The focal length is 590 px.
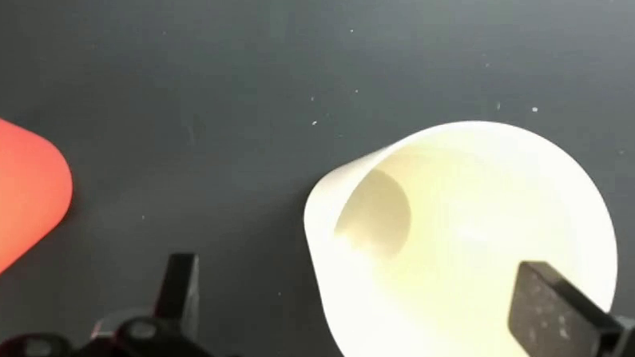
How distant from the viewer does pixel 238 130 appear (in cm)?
31.8

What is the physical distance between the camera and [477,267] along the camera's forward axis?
26.2 cm

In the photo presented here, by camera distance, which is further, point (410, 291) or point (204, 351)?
point (410, 291)

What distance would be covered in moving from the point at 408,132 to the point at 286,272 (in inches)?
4.05

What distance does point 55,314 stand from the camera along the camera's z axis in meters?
0.306

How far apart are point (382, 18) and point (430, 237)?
4.74 inches

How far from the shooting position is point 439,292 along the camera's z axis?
10.97 inches

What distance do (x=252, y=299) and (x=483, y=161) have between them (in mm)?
157

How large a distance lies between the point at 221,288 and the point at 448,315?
12.7 centimetres

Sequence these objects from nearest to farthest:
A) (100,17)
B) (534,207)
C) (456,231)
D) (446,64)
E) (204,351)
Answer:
1. (204,351)
2. (534,207)
3. (456,231)
4. (100,17)
5. (446,64)

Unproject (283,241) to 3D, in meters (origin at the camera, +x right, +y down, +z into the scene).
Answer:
(-0.019, 0.035, 0.324)

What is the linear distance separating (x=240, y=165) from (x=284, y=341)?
0.102 meters

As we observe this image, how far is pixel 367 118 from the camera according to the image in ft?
1.080

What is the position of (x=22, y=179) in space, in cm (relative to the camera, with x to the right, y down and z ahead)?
(-10.6, 0.0, 20.1)

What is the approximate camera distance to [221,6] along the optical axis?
31.5cm

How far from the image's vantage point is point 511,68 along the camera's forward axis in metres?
0.340

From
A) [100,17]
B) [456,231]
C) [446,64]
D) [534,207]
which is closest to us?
[534,207]

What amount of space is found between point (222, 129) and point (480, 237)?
0.143 m

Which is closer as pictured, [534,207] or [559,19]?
[534,207]

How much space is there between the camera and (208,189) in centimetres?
31.7

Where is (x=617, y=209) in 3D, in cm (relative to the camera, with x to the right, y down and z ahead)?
(16.7, 1.8, 35.3)

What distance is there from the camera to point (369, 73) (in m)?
0.328

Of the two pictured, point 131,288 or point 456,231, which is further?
point 131,288
